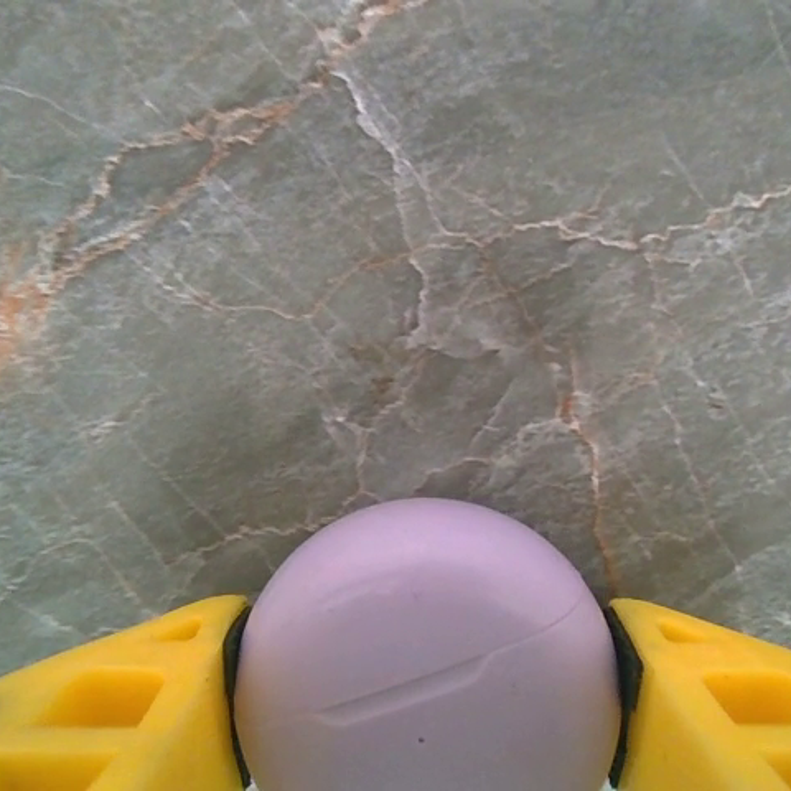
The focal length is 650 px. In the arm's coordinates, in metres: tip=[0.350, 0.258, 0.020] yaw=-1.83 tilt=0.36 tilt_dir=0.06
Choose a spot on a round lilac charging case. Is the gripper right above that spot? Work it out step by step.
Round lilac charging case: pixel (429, 650)
Where the gripper would land: (435, 632)
Offset right in the image ≈ 0.001 m
Offset up in the image ≈ 0.008 m (as if seen from straight overhead; perspective puts the point's pixel below the landing spot)
Image right, in the arm's axes = (cos(yaw), sin(yaw)) = (cos(-1.83), sin(-1.83)) = (-0.256, -0.967)
Image up, in the arm's axes = (-sin(yaw), cos(yaw)) = (0.967, -0.256)
Move = offset right × image right + offset up × image up = 0.001 × (-0.256, -0.967) + 0.008 × (0.967, -0.256) = (0.007, -0.003) m
New position = tip + move = (0.350, 0.258) + (0.007, -0.003) = (0.357, 0.255) m
Distance to move = √(0.007² + (-0.003)²) = 0.008 m
Lined up (within 0.02 m)? 0.008 < 0.02, so yes
